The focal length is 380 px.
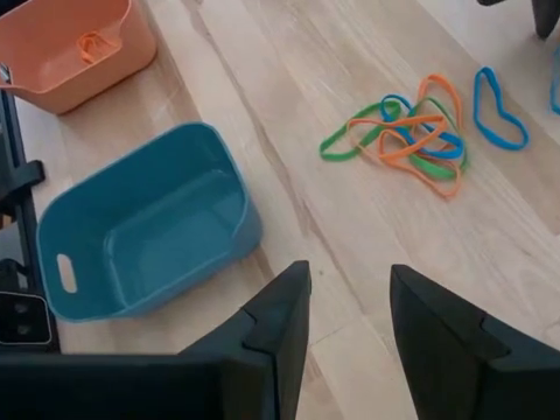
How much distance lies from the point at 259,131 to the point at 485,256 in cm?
21.3

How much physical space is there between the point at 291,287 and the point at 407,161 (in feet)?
0.769

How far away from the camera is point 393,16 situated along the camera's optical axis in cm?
34.8

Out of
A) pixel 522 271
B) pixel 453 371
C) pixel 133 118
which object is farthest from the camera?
pixel 133 118

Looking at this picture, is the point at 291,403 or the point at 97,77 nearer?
the point at 291,403

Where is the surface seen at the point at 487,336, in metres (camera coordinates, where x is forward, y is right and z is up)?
(0.062, 0.036, -0.022)

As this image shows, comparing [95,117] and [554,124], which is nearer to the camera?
[554,124]

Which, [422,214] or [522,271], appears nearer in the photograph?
[522,271]

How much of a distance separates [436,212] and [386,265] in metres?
0.055

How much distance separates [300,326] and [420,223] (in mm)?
216

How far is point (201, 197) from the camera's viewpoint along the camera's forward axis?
33.4cm

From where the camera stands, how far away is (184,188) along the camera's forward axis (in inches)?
13.23

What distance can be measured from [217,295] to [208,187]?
94 mm

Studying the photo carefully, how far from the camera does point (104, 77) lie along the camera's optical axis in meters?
0.400

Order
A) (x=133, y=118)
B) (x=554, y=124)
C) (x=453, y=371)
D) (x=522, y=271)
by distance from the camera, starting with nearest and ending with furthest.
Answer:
(x=453, y=371), (x=522, y=271), (x=554, y=124), (x=133, y=118)

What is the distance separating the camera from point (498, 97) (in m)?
0.286

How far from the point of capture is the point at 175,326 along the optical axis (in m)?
0.300

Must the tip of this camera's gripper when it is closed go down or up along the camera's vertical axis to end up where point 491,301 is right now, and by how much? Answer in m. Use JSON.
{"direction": "down", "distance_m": 0.042}

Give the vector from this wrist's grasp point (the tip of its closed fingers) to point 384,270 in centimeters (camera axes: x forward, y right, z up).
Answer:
(16.0, 5.5, -2.4)

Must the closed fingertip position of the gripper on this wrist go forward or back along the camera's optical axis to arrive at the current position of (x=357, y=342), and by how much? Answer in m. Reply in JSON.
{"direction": "forward", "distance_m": 0.148}

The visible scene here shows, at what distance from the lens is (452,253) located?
0.843 feet

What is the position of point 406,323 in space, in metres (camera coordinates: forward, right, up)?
(0.087, 0.030, -0.027)

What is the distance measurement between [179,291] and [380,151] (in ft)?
0.624

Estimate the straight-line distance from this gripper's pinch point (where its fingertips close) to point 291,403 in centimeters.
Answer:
4.2

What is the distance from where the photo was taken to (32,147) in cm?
42.0

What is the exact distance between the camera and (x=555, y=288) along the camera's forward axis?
22.9 centimetres

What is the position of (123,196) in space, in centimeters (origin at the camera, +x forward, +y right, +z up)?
(32.0, -12.6, 1.1)
